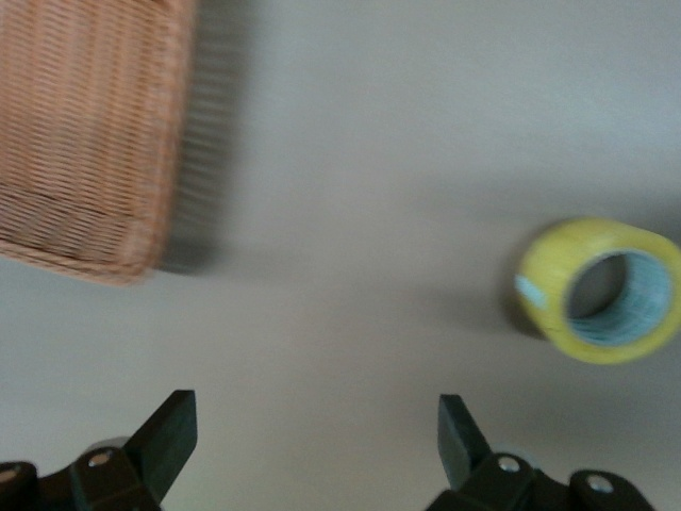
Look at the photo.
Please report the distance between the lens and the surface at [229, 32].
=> Maybe 0.31 m.
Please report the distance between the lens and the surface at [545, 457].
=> Maybe 0.40 m.
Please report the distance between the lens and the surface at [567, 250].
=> Maybe 0.31 m.
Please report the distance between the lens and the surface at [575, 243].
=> Maybe 0.31 m.
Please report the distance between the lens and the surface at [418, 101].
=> Maybe 0.32 m.
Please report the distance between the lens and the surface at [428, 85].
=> Maybe 0.31 m.
